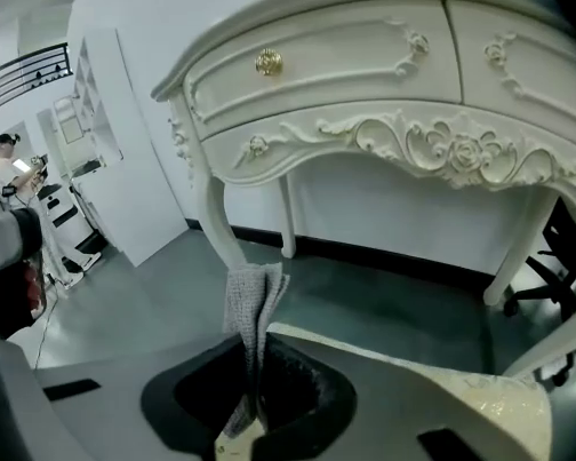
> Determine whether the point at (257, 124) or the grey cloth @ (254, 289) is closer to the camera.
The grey cloth @ (254, 289).
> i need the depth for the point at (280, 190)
Around 69.2 centimeters.
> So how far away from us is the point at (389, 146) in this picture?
Around 18.3 centimeters.
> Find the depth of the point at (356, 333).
Around 55.5 centimeters.
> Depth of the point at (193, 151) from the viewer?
Around 32.5 centimeters.
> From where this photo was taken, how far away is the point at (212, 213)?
Around 39.6 centimeters.
